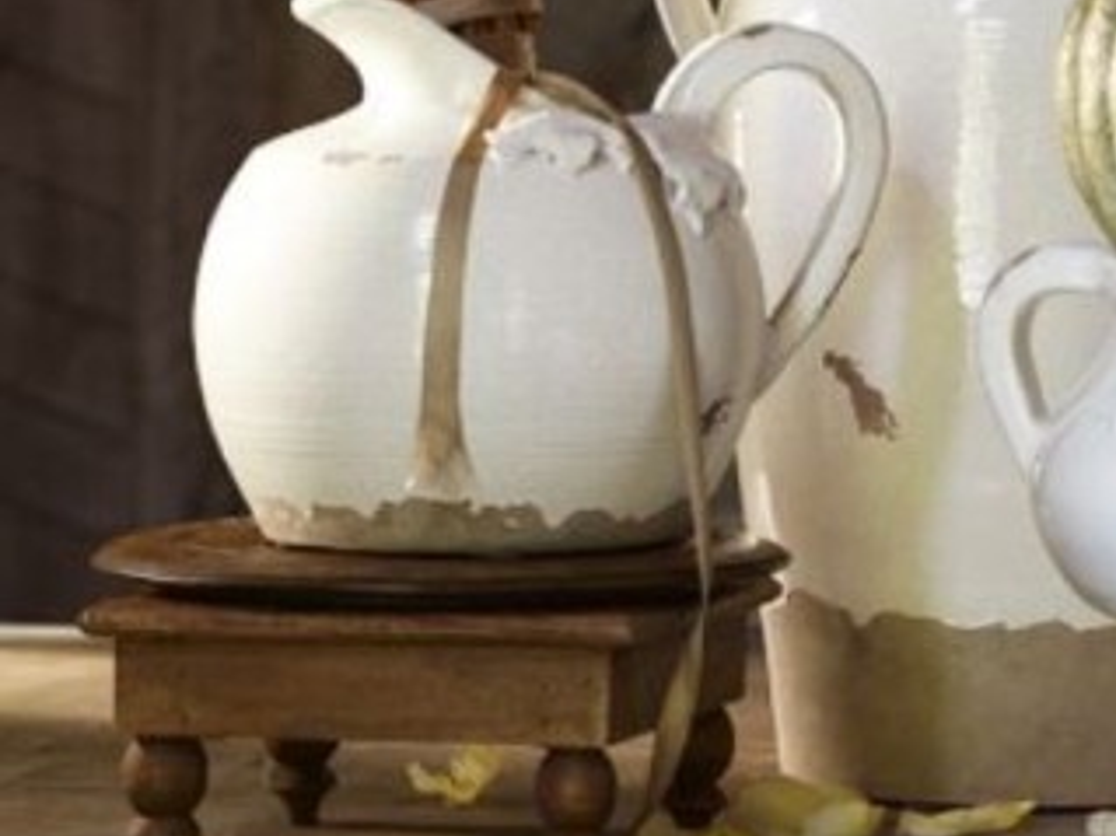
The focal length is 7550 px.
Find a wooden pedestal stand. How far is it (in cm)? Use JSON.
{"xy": [411, 669], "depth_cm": 241.8}
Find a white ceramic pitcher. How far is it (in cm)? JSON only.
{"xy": [519, 309], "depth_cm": 244.3}
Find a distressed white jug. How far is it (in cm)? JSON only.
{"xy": [967, 187], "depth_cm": 257.0}
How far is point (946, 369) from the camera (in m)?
2.571
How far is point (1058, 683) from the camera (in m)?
2.593
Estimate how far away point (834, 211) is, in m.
2.531
